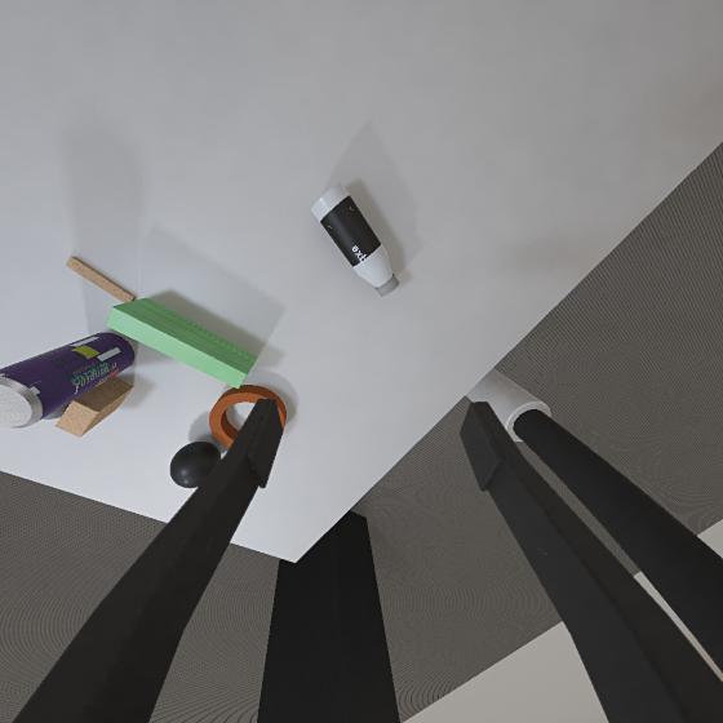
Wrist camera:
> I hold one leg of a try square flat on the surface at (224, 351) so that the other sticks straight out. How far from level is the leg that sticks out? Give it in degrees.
Approximately 0 degrees
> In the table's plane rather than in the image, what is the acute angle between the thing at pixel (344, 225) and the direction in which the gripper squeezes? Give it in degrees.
Approximately 52 degrees
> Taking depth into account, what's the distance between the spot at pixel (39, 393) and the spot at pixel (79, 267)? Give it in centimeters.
Approximately 16cm
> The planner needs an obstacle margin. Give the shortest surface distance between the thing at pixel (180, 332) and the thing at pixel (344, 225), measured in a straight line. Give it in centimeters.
Approximately 18cm
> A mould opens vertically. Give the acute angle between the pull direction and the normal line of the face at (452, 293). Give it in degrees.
Approximately 0 degrees
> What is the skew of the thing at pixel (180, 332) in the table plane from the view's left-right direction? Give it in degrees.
Approximately 36 degrees
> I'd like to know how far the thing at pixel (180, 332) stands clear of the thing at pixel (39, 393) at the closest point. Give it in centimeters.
Approximately 4cm
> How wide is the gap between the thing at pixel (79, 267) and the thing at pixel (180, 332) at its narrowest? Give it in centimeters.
Approximately 1cm
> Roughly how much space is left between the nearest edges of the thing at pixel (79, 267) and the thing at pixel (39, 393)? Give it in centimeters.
Approximately 5cm
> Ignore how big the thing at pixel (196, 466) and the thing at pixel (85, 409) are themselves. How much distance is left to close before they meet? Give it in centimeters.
Approximately 10cm
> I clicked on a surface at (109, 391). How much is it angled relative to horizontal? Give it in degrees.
Approximately 90 degrees
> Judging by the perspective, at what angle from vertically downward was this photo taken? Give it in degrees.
Approximately 25 degrees
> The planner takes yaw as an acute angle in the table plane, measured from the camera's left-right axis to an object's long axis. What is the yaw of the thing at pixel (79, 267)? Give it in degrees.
Approximately 43 degrees
